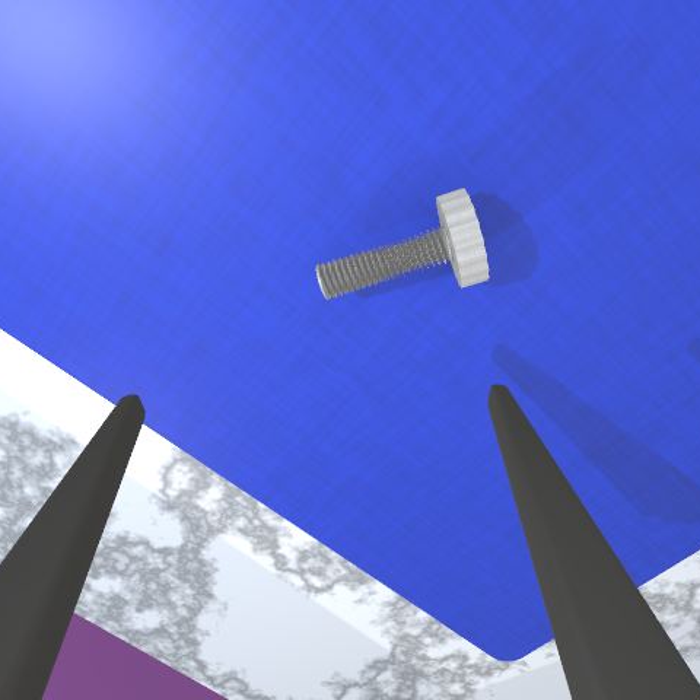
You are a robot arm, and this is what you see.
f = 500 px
Q1. State the lateral offset of pixel (187, 9) with respect to the gripper tips.
[A] left 64 mm [B] right 64 mm
A1. [A] left 64 mm

Q2. Give the straight-line distance between the bolt and the tool tip.
[A] 66 mm [B] 141 mm [C] 97 mm [D] 206 mm
A2. [B] 141 mm

Q3. How far ahead, along the approach direction, is pixel (293, 9) from the gripper fingers?
[A] 192 mm [B] 101 mm
A3. [A] 192 mm

Q4. Where along the depth axis is pixel (187, 9), counting from the camera?
[A] 238 mm [B] 141 mm
A4. [A] 238 mm

Q5. State the lateral offset of pixel (37, 368) with respect to the gripper tips.
[A] left 191 mm [B] right 191 mm
A5. [A] left 191 mm

Q6. How far must you still advance to be level with pixel (37, 368)?
[A] 144 mm [B] 83 mm
A6. [A] 144 mm

Q7. is pixel (293, 9) on the gripper's right side
[A] No [B] Yes
A7. [A] No

